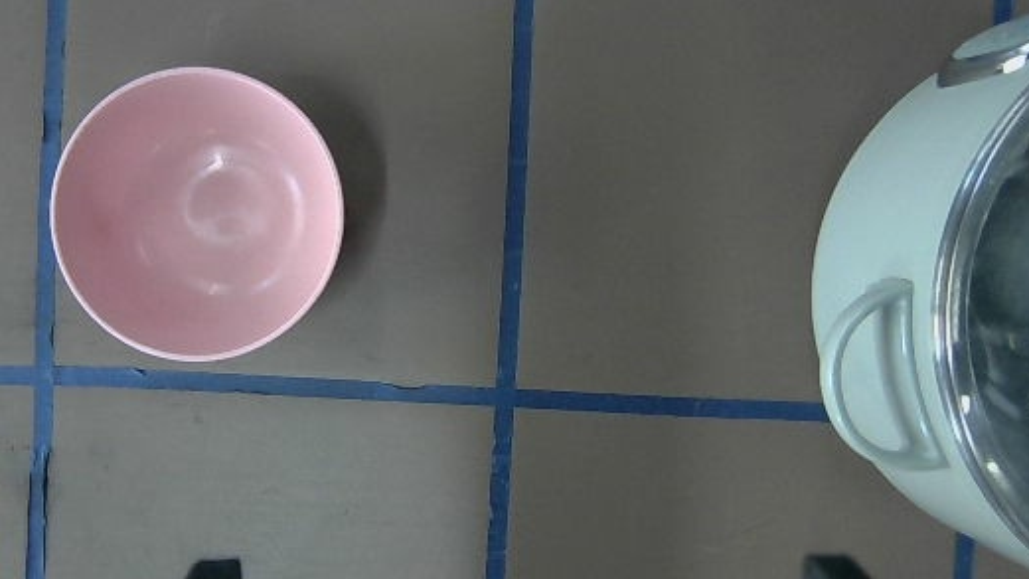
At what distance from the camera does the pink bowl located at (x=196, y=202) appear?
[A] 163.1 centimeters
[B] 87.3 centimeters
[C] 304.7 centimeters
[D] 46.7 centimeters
D
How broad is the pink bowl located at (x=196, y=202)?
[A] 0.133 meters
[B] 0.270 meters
A
